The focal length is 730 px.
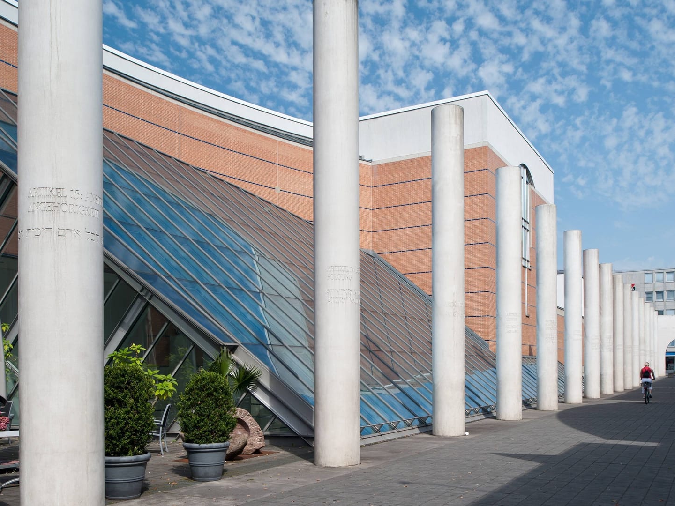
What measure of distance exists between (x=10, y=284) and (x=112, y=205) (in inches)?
110

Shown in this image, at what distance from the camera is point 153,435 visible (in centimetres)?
1266

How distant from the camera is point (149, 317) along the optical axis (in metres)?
14.2

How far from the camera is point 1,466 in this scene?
9.24m

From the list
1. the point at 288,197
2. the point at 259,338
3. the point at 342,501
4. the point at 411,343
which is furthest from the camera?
the point at 288,197

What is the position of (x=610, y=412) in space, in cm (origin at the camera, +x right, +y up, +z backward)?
(914, -532, -2440)

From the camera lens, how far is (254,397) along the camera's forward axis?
45.8 feet

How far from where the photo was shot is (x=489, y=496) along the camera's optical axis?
9.19 metres

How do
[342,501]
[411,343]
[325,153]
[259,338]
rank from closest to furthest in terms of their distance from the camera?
[342,501] → [325,153] → [259,338] → [411,343]

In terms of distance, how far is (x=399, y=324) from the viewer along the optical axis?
934 inches

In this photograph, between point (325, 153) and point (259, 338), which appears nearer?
point (325, 153)

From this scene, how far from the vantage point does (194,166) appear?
86.2 feet

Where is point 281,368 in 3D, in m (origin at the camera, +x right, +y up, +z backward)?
(-1.10, -2.29, -14.50)

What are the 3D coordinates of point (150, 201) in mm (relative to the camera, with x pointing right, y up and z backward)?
(-4736, 1302, -18479)

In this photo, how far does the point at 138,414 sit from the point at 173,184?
13187 millimetres

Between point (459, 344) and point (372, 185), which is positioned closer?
point (459, 344)

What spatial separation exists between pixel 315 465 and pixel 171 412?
404cm

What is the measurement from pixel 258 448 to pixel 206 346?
228cm

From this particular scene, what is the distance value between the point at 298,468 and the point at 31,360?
5023 millimetres

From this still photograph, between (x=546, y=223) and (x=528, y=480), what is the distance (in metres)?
18.8

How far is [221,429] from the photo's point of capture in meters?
10.3

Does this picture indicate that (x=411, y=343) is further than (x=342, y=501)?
Yes

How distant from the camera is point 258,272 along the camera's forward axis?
61.8 ft
